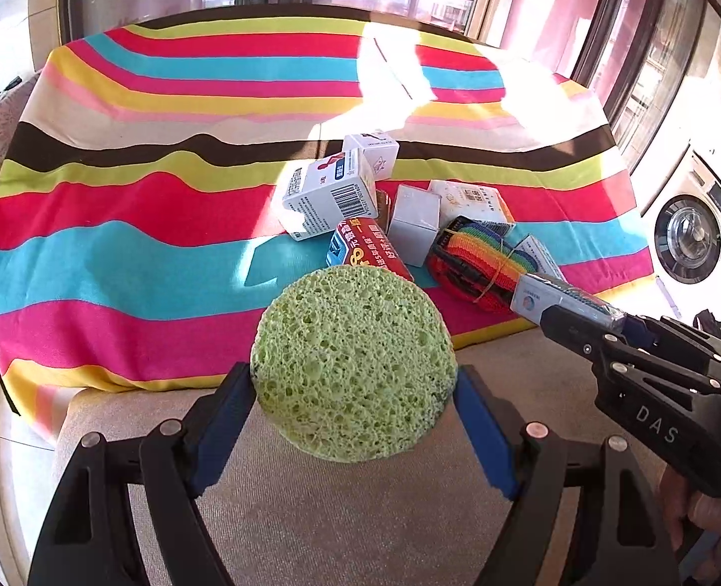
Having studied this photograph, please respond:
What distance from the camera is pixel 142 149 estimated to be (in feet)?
0.763

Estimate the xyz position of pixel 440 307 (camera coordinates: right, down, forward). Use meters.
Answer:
(0.057, 0.010, 0.214)

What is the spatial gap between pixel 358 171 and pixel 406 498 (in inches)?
7.64

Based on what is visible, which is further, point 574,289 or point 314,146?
point 314,146

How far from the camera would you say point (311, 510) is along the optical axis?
12.9cm

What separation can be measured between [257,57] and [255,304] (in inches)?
16.54

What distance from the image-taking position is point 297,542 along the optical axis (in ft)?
0.383

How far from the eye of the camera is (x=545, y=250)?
230 millimetres

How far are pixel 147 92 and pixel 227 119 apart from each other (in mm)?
133

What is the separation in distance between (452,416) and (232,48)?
1.819 feet

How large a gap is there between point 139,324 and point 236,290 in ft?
0.233

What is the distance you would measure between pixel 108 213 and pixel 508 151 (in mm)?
493

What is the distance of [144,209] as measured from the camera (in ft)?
0.593

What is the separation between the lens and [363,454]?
0.095 m

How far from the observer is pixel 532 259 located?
0.710 ft

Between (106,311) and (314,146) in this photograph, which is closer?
(106,311)

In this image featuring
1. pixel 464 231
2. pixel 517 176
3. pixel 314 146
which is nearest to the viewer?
pixel 464 231

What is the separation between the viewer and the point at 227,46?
341 millimetres

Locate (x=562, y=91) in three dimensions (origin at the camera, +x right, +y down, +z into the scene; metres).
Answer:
(0.372, -0.363, 0.384)

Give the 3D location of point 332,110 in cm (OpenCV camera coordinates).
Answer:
(-3.7, -24.9, 36.9)

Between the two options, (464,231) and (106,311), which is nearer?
(106,311)

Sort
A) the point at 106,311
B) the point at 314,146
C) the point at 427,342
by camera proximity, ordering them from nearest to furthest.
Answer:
the point at 427,342 < the point at 106,311 < the point at 314,146

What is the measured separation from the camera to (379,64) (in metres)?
0.420
